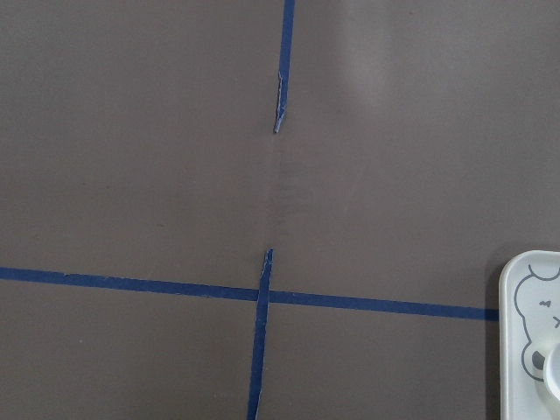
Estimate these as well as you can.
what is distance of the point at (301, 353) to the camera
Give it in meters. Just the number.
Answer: 0.341
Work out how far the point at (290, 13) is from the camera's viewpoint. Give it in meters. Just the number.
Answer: 0.395
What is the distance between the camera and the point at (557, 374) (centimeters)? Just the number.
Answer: 33.9
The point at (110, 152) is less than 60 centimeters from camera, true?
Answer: yes
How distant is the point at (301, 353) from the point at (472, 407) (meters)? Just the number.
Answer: 0.150
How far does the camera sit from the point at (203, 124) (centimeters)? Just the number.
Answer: 37.0
